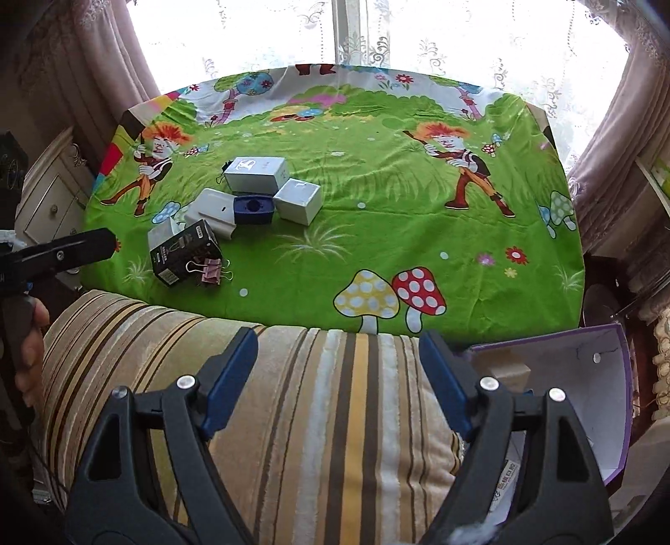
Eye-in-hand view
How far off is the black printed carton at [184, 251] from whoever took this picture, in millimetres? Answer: 251 millimetres.
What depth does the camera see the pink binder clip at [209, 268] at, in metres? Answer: 0.263 metres.
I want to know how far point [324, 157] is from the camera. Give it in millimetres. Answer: 386 millimetres.
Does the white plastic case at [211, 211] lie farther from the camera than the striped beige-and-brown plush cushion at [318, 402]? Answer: Yep.
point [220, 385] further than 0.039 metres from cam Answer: Yep.
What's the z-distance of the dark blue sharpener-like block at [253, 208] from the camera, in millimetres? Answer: 292 millimetres.
